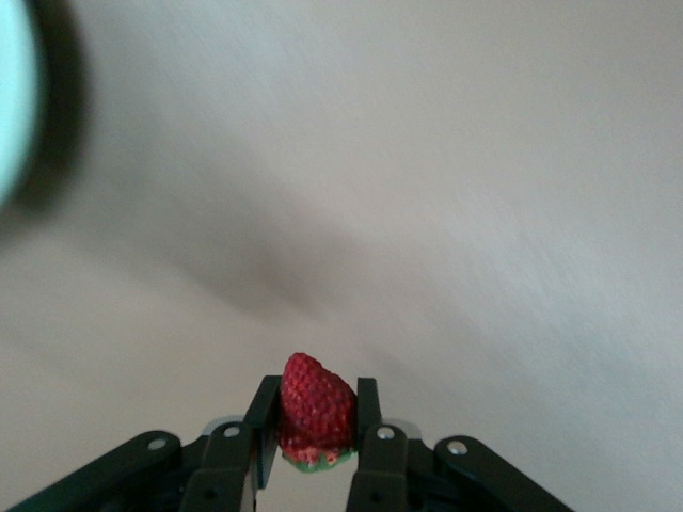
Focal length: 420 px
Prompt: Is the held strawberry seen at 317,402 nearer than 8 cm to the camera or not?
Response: No.

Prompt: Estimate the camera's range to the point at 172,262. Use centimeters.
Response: About 21.9 cm.

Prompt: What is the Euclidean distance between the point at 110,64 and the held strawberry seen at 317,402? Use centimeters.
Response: About 18.8 cm.

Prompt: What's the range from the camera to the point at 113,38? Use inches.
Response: About 7.8 in.

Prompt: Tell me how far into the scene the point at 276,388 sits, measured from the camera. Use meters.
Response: About 0.150 m.

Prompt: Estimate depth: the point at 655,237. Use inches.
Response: About 8.0 in.

